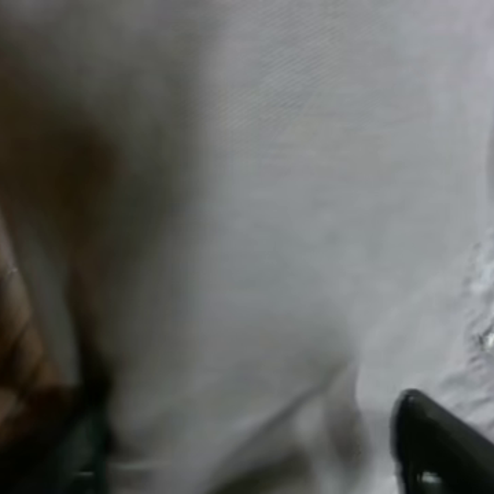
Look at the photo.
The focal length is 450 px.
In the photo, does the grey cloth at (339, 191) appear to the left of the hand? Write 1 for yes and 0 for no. 0
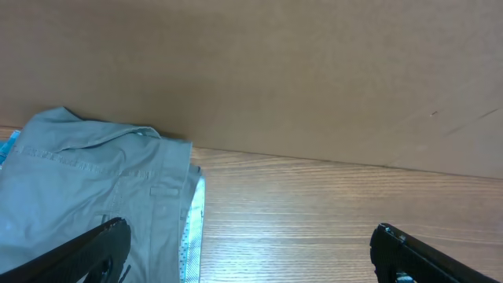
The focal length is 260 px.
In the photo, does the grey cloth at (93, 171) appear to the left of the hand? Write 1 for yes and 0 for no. 1
